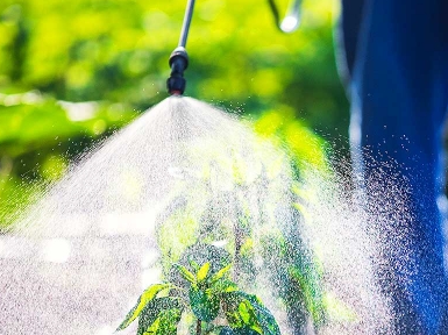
From one end to the other, the spray nozzle at pixel [177, 71] is roughly 0.06 m.
